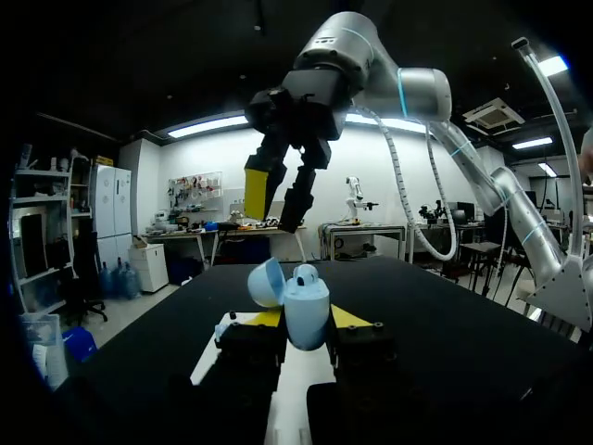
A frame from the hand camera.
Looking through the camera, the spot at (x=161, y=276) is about 211.0 cm away.
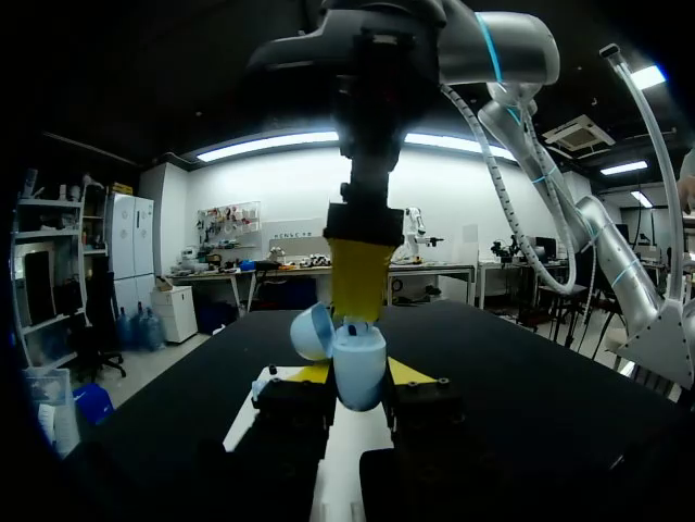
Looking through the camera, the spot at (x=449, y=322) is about 51.7 cm away.
